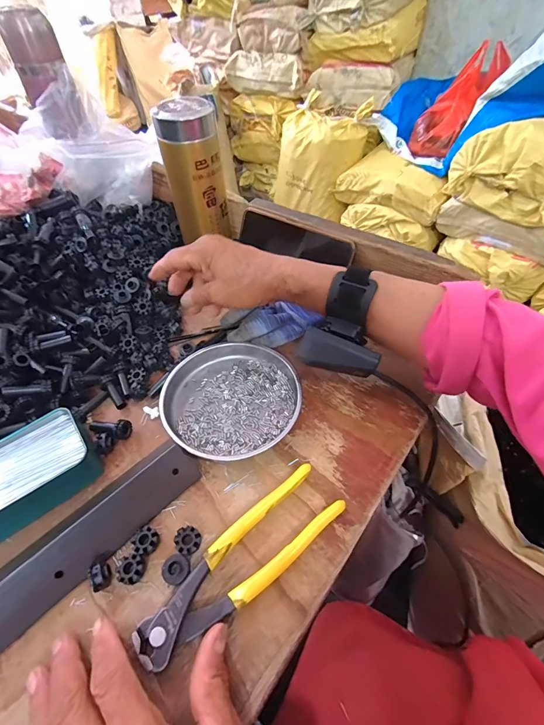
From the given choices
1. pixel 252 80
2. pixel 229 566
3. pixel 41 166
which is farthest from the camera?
pixel 252 80

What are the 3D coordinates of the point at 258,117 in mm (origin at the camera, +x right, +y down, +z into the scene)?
(-71, -1265, 1803)

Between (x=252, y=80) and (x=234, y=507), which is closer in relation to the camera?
(x=234, y=507)

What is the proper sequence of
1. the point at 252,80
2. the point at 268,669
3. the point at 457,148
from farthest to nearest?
the point at 252,80 → the point at 457,148 → the point at 268,669

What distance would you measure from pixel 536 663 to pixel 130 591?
0.425 meters

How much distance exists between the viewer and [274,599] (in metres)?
0.245

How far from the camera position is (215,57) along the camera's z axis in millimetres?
1794

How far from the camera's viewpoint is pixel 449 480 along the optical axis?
48.0 cm

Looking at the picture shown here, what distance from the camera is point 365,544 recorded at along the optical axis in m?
0.560

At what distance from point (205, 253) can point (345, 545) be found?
0.267 metres

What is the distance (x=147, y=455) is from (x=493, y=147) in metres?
1.366

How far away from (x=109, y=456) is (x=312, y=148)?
156.3 cm

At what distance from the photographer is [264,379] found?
0.363 meters

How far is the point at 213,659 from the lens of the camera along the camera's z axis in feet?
0.695

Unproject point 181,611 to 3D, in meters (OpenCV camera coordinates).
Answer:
(-0.061, 0.167, 0.234)

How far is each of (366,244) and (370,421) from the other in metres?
0.196

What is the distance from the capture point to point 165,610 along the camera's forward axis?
23.4 centimetres

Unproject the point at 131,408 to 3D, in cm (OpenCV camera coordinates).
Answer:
(-14.0, 4.7, 34.9)

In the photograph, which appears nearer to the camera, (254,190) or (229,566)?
(229,566)

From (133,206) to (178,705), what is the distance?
530 millimetres

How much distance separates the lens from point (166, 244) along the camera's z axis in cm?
47.3

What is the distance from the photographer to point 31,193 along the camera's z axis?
467mm

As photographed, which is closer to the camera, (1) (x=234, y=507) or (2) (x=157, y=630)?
(2) (x=157, y=630)
